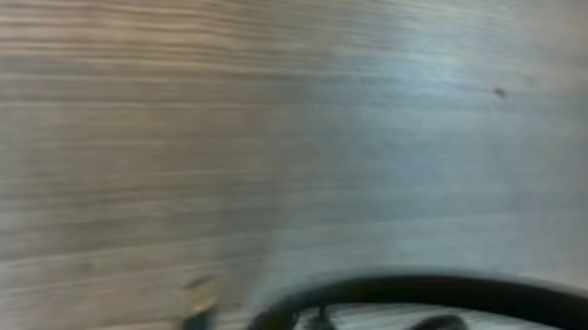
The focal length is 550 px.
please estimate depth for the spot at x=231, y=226 Maybe 10.4 in.
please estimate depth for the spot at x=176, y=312 Maybe 10.4 in.
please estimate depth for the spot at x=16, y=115 Maybe 8.2 in.
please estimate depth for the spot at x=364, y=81 Maybe 10.7 in.
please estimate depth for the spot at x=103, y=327 Maybe 9.9 in.
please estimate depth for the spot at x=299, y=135 Maybe 10.4 in.
